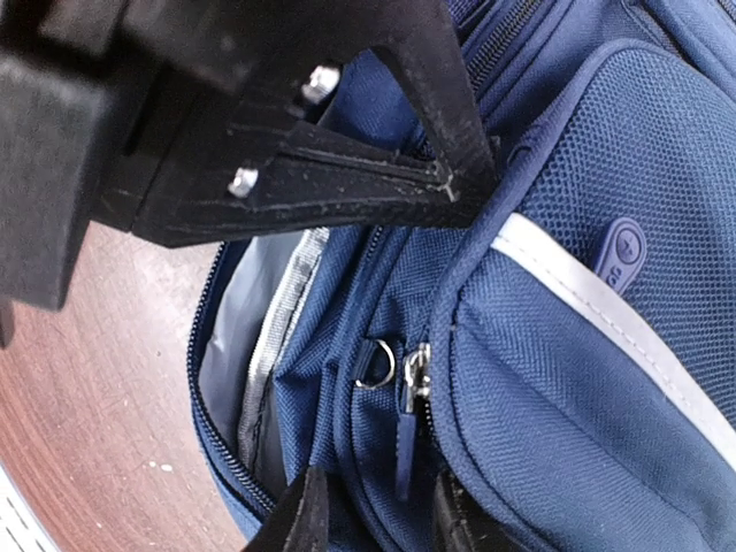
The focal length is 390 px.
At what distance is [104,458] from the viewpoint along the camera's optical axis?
13.5 centimetres

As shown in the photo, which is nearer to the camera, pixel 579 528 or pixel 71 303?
pixel 579 528

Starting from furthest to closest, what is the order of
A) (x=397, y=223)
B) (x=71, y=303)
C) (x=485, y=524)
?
(x=71, y=303)
(x=397, y=223)
(x=485, y=524)

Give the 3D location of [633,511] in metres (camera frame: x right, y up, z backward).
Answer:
(0.065, -0.059, -0.069)

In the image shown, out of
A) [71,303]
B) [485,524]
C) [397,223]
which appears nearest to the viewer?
[485,524]

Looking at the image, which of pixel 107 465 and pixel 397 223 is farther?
pixel 107 465

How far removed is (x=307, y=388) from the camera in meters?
0.103

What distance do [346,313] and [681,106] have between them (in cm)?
11.4

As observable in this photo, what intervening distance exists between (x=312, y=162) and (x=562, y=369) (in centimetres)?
6.9

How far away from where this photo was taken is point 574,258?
0.078 metres

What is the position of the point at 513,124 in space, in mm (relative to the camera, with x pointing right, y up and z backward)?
(39, 42, -99)

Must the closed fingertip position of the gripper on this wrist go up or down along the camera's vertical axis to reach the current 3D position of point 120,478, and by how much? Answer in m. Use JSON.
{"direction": "down", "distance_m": 0.039}

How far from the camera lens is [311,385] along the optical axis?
4.08 inches

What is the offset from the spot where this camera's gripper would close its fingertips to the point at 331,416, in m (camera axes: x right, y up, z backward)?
(-0.013, 0.016, -0.007)

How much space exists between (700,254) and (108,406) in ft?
0.707

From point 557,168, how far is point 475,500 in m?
0.076

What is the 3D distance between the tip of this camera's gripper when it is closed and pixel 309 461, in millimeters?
19

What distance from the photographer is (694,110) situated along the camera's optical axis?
8.0 cm

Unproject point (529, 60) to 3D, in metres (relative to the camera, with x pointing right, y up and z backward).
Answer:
(0.046, 0.063, -0.097)

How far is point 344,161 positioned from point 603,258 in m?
0.062

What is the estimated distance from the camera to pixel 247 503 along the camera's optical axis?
0.293 feet

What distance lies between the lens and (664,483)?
71 mm

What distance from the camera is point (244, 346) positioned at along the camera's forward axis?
105 mm

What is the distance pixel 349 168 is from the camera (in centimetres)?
8.1

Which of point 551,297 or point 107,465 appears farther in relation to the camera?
point 107,465

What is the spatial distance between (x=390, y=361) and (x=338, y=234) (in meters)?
0.036

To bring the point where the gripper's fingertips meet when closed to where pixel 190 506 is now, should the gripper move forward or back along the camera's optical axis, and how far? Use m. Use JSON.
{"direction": "forward", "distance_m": 0.043}
